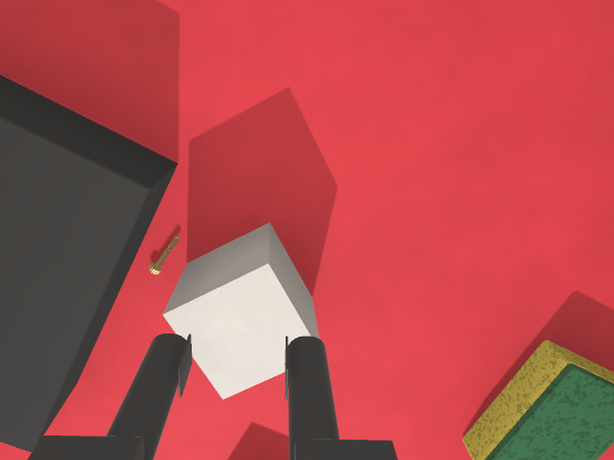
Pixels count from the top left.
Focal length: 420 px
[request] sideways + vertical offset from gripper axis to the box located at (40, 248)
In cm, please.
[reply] 8.9cm left; 2.0cm up
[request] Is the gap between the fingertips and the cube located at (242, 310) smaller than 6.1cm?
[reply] yes
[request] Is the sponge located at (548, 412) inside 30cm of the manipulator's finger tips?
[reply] yes
